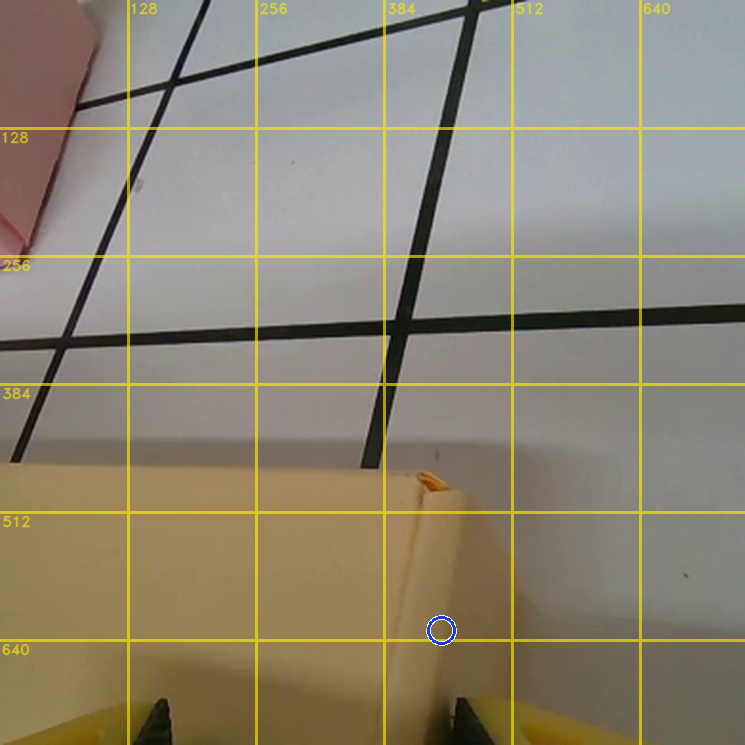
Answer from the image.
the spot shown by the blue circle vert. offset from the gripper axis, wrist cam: 15 mm up
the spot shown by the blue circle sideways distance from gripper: 15 mm right
